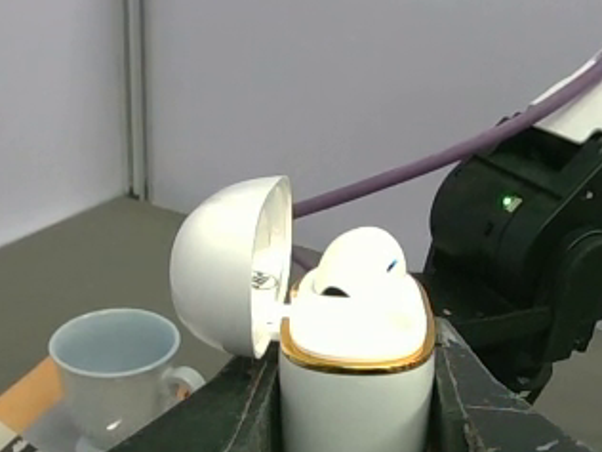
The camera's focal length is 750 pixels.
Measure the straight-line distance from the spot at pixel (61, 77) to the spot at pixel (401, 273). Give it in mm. 879 millimetres.
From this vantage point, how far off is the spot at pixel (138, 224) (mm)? 947 millimetres.
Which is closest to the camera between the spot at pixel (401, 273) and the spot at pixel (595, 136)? The spot at pixel (401, 273).
